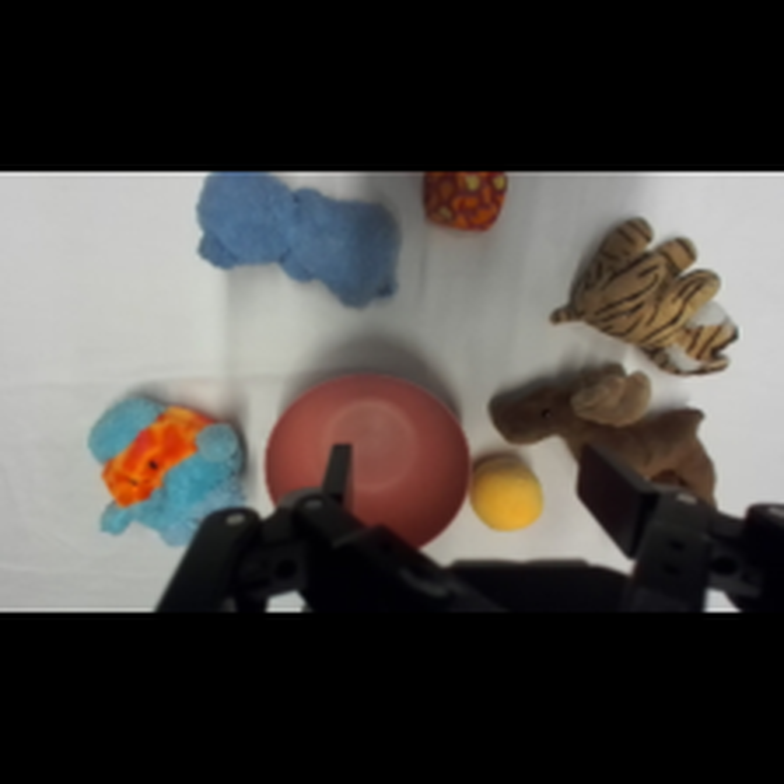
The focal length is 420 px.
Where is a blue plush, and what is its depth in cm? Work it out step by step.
Location: (351, 250)
Edges: (201, 210), (393, 264)
Size in the image = √((393 − 201)² + (264 − 210)²) = 199 px
Actual size ≈ 13.9 cm
Depth = focal length × actual size / size in the image = 420 × 13.9 / 199 = 29.3 cm
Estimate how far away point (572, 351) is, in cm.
39.4
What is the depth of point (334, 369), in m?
0.39
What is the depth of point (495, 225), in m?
0.36
